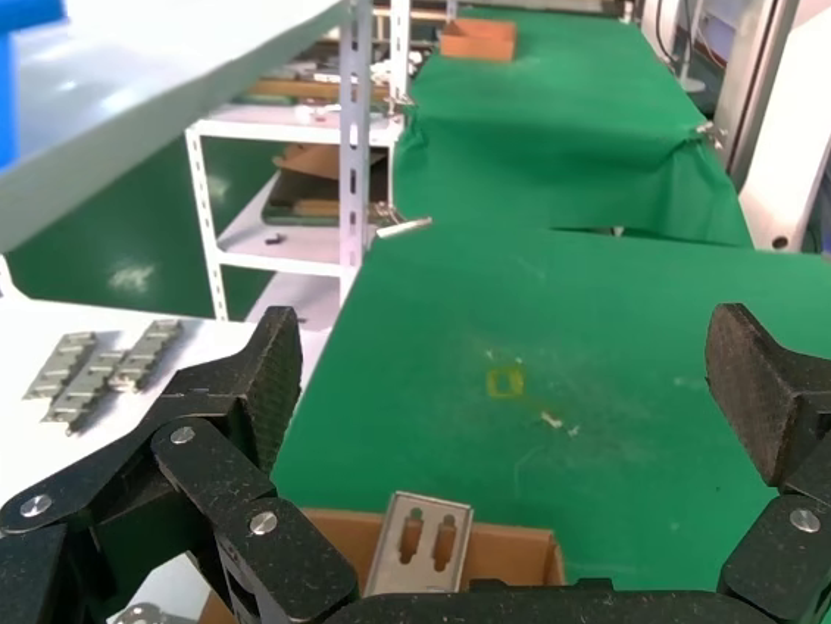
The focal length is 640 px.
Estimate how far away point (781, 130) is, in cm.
171.6
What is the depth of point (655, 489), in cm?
46.6
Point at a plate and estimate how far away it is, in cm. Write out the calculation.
Location: (422, 540)
Edges: (379, 543), (465, 560)
Size in pixels = √((465 - 379)² + (560 - 543)²) = 88 px
True size ≈ 4.9 cm
Distance from the camera = focal length × true size / size in pixels = 640 × 4.9 / 88 = 35.6 cm
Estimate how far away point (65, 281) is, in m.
1.946
